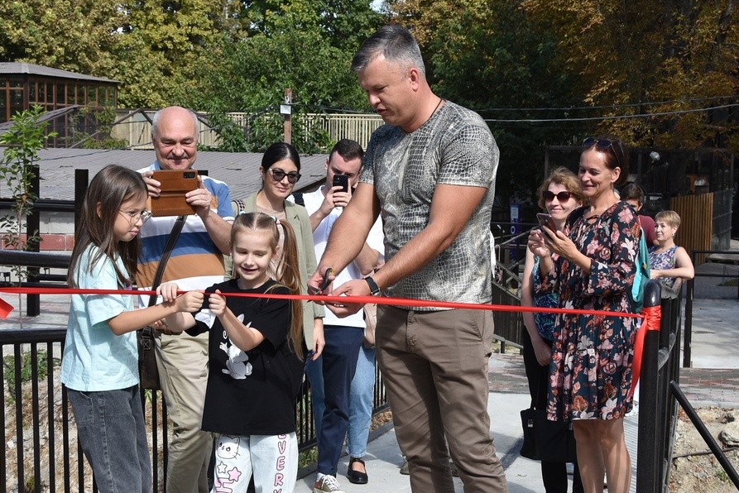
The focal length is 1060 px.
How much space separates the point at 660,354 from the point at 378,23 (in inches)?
1658

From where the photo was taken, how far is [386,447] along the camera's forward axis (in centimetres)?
701

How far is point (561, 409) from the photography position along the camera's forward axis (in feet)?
15.5

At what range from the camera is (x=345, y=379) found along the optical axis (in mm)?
5753

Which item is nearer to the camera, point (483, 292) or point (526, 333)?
point (483, 292)

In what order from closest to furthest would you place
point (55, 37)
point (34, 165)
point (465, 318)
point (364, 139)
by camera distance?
point (465, 318) < point (34, 165) < point (364, 139) < point (55, 37)

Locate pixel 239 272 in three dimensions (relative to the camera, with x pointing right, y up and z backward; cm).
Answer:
(-50, -10, -413)

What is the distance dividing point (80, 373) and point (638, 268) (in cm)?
238

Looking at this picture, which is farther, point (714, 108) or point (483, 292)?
point (714, 108)

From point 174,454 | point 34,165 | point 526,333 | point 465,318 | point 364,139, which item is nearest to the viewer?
point 465,318

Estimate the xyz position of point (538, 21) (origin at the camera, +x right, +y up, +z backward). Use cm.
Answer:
(430, 574, -2696)

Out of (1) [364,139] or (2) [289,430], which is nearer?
(2) [289,430]

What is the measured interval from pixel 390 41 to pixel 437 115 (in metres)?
0.32

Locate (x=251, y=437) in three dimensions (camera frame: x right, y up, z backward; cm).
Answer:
(-45, -74, -407)

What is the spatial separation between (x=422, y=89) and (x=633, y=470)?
3346 mm

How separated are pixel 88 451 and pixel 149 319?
22.3 inches

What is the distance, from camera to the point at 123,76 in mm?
43284

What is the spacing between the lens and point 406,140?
3904 millimetres

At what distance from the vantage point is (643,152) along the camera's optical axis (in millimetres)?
24272

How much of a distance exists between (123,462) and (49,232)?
1341 cm

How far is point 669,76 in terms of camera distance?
22.9 m

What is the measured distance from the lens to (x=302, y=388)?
644 centimetres

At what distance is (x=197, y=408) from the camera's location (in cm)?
456
